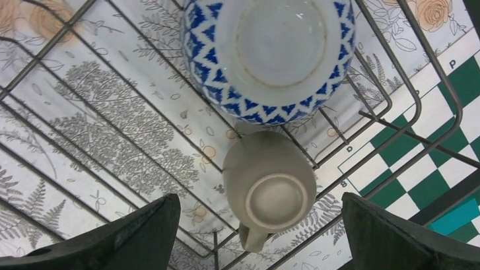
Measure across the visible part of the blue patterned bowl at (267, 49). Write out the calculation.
Physical size ≈ 9.8 cm
Edge pixels: (185, 62), (350, 62)
Size in pixels = 350 - 185 = 165 px
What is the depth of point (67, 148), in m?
0.230
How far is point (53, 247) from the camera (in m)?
0.077
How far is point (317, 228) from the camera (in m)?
0.290
